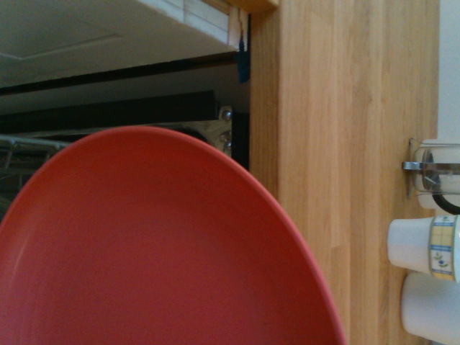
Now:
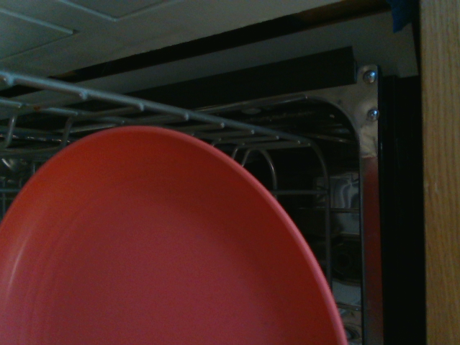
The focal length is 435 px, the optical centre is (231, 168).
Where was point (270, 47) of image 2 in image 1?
[158, 82]
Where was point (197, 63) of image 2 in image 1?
[105, 89]
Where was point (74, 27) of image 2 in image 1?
out of view
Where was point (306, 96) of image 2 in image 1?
[183, 126]
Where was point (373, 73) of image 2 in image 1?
[229, 113]
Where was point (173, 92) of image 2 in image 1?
[85, 112]
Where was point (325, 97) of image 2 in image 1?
[196, 128]
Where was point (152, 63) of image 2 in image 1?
[70, 85]
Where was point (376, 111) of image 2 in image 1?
[230, 144]
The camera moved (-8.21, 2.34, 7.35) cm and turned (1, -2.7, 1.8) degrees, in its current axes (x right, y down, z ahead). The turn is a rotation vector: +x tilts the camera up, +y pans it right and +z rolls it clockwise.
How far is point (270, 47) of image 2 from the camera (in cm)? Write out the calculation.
Match in image 1: (158, 82)
Lens distortion: small
Corrected for the turn = (158, 82) rotated by (-1, 2.7, -1.8) degrees = (177, 92)
Parallax in x = 177 − 270 = -93 px
Pixels from centre = 177 − 231 = -54 px
Depth = (focal length × move right − pixels from centre × move ahead) ÷ parallax = (435 × (-8.21) − (-54) × 7.35) ÷ (-93) = (-3571.35 − (-396.9)) ÷ (-93) = -3174.45 ÷ (-93) = 34.1 cm
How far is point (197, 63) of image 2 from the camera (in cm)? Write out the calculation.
Match in image 1: (105, 89)
Lens distortion: small
Corrected for the turn = (105, 89) rotated by (-1, 2.7, -1.8) degrees = (125, 101)
Parallax in x = 125 − 197 = -72 px
Pixels from centre = 125 − 231 = -106 px
Depth = (focal length × move right − pixels from centre × move ahead) ÷ parallax = (435 × (-8.21) − (-106) × 7.35) ÷ (-72) = (-3571.35 − (-779.1)) ÷ (-72) = -2792.25 ÷ (-72) = 38.8 cm
